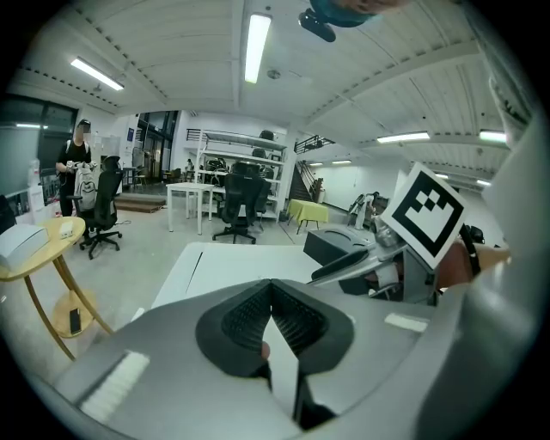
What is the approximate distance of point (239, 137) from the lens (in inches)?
96.27

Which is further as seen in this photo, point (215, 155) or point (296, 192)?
point (296, 192)

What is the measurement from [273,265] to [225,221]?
1479mm

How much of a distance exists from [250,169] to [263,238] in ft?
4.103

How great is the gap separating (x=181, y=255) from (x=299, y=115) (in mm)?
3989

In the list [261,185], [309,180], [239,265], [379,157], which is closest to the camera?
[239,265]

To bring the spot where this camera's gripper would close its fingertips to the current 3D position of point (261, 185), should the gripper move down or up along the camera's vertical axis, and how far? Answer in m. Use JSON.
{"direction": "up", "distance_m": 0.472}

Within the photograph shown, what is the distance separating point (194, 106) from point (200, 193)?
2727mm

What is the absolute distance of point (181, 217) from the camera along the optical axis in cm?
243.4

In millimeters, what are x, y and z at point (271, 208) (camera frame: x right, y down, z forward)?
(-8, -275, 3746)

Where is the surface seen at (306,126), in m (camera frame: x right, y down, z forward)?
(0.966, -2.522, 3.095)

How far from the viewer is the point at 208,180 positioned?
3822 millimetres

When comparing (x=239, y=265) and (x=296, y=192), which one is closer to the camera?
(x=239, y=265)

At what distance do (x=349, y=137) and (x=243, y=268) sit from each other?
485.5cm

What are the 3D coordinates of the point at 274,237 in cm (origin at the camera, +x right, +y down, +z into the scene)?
(5.8, 36.7, 238.1)

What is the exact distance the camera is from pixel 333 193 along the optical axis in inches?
229.55

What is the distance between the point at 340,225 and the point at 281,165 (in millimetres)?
2728

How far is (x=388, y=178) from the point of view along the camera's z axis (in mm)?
3513

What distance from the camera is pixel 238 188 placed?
1.526 m

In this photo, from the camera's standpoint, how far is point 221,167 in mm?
2620

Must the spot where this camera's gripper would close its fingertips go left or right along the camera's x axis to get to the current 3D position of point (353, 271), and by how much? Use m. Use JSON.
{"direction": "right", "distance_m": 0.081}

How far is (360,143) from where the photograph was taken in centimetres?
347.1

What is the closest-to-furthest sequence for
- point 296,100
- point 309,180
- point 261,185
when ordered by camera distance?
point 261,185 < point 296,100 < point 309,180

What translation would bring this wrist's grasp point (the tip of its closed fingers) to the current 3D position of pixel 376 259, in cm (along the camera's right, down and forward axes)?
(10.4, -0.9, 0.3)

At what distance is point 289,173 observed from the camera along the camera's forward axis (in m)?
3.303

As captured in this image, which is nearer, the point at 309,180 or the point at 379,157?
the point at 379,157

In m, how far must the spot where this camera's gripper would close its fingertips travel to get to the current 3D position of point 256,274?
0.176
